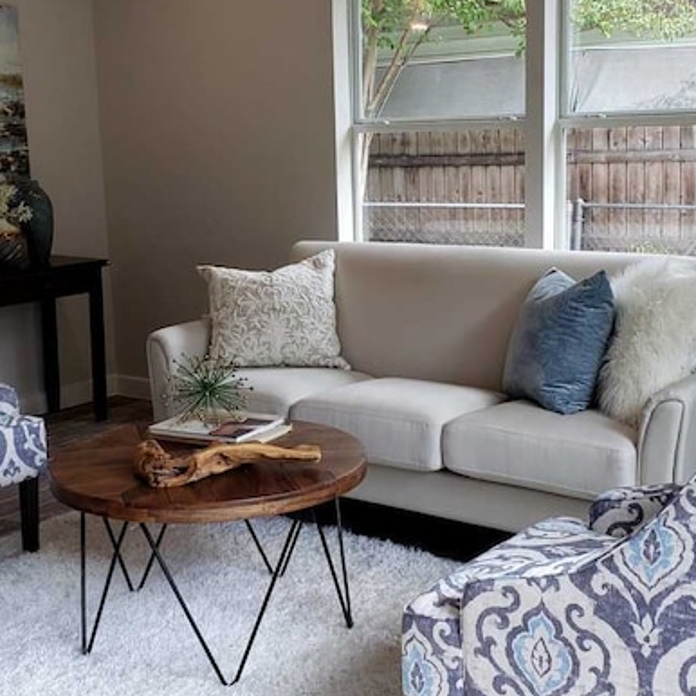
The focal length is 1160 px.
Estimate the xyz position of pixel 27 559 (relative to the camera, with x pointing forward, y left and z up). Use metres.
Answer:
(3.57, 0.98, -0.65)

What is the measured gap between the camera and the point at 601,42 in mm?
4276

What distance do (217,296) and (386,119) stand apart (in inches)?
47.2

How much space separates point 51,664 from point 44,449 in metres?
0.89

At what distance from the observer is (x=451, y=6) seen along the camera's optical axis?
4632 millimetres

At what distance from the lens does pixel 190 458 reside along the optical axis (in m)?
2.82

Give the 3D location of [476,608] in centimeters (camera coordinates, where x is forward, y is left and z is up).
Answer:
(203, -22, -45)

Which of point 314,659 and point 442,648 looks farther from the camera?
point 314,659

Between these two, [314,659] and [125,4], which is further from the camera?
[125,4]

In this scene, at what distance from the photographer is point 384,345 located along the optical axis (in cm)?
413

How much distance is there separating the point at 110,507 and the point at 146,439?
528mm

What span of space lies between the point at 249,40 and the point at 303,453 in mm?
2678

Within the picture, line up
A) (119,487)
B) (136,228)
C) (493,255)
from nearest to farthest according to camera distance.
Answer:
(119,487)
(493,255)
(136,228)

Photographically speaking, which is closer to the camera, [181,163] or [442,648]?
[442,648]

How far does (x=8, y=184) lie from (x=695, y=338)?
3215 millimetres

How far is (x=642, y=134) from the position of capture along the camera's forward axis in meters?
4.26

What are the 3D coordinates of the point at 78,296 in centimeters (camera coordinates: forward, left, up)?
(570, 133, 25)

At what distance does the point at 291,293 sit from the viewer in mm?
4186

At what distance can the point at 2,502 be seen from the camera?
418 cm

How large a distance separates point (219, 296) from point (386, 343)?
2.08 feet

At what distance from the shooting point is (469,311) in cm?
397

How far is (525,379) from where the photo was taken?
3555mm

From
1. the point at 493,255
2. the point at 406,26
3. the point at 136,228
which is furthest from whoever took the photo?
the point at 136,228
